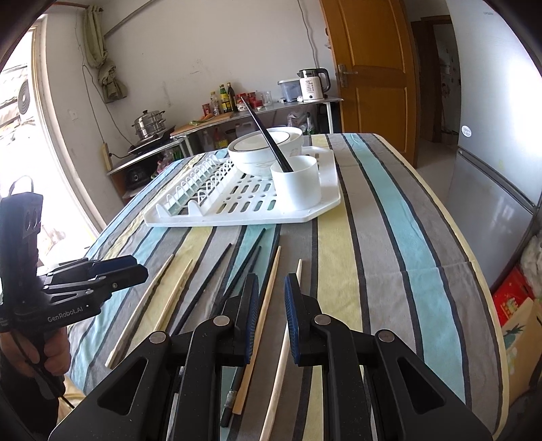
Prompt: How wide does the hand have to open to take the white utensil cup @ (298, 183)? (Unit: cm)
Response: Roughly 6.5 centimeters.

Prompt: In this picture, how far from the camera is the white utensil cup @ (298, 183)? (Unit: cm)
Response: Roughly 27.3 centimeters.

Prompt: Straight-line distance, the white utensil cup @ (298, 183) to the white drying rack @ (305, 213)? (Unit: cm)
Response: Roughly 4.4 centimeters.

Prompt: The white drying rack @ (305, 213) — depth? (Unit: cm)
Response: Roughly 28.7 centimeters.

